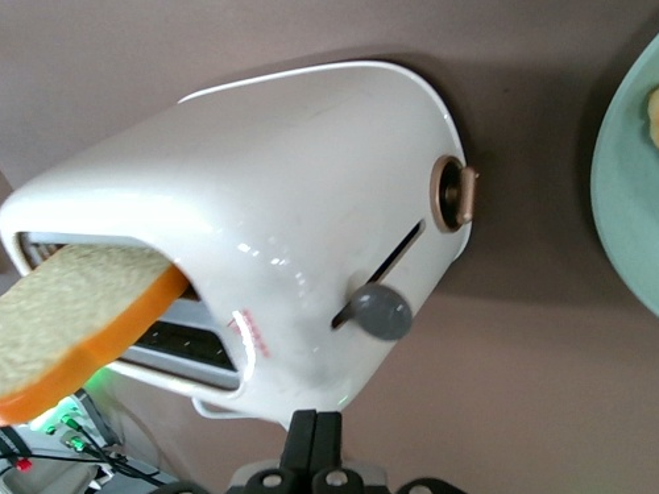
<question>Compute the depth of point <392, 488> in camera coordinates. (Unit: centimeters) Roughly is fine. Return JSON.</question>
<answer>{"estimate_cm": 54}</answer>
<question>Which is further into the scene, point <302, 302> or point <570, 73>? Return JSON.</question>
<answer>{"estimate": "point <570, 73>"}</answer>
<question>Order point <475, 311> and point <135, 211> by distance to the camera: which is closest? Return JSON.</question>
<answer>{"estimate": "point <135, 211>"}</answer>
